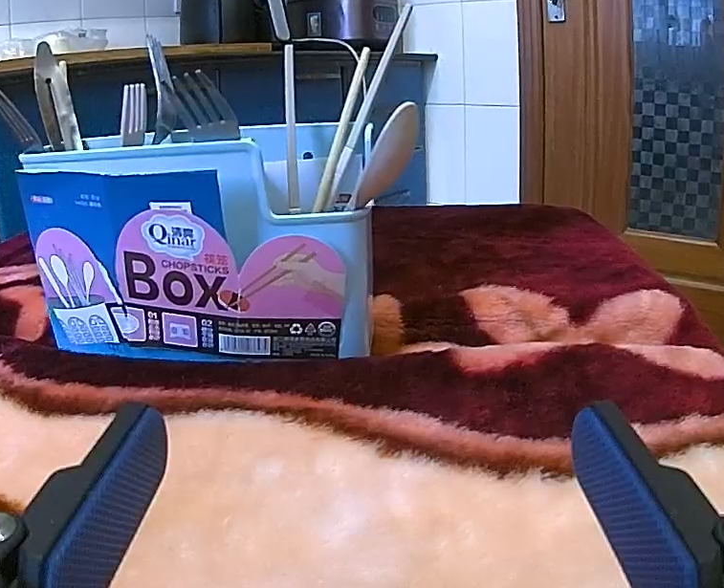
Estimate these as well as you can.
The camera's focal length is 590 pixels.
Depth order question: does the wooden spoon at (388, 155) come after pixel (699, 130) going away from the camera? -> Nope.
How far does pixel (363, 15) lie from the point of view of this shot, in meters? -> 1.410
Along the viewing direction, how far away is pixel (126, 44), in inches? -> 52.0
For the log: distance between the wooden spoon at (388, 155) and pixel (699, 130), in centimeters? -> 132.1
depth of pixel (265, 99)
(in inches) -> 43.7
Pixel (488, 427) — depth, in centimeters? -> 22.9
